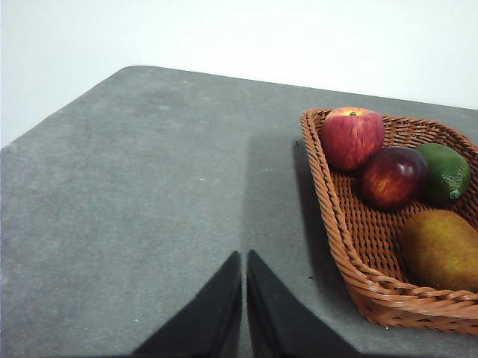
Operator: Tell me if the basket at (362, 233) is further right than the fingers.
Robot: Yes
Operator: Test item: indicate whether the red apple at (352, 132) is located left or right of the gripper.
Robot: Hmm, right.
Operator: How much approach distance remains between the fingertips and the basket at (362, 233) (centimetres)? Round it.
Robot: Something like 17 cm.
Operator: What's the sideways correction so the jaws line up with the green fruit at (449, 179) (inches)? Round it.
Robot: Something like 8 in to the right.
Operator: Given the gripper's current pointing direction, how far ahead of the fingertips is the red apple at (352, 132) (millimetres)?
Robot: Around 249 mm to go.
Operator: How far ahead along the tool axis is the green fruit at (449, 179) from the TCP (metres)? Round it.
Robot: Still 0.21 m.
